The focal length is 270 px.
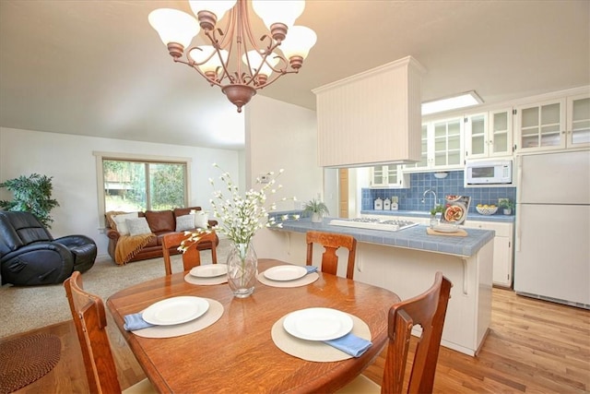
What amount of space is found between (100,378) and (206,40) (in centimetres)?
228

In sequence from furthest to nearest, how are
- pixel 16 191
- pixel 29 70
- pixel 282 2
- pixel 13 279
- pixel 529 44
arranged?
pixel 16 191 > pixel 13 279 > pixel 29 70 > pixel 529 44 > pixel 282 2

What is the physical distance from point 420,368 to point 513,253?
3.32m

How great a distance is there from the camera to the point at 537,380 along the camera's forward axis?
1747 mm

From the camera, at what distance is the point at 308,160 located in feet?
11.5

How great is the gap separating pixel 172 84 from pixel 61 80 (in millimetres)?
1163

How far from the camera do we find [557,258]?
9.23 ft

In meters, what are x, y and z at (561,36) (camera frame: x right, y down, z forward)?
(1.83, -1.10, 1.87)

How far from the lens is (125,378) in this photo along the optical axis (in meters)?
1.85

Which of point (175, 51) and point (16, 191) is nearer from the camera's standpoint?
point (175, 51)

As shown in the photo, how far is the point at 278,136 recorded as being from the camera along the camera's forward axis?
3.16 m

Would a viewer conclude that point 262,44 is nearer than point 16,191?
Yes

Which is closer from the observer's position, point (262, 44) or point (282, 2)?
point (282, 2)

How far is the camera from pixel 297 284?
1479mm

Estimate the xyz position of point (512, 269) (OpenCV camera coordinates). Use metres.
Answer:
(2.57, 0.86, 3.22)

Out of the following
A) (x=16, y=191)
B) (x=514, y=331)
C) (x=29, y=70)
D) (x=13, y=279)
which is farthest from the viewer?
(x=16, y=191)

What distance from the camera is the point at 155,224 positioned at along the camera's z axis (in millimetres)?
5566

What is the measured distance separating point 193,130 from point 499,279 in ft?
17.7

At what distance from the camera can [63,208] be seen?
16.4ft

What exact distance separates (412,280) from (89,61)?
3.64 m

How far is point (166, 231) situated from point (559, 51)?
20.1 feet

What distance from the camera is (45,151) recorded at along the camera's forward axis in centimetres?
485

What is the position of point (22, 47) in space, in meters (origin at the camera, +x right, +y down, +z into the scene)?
(-2.36, -1.29, 2.36)
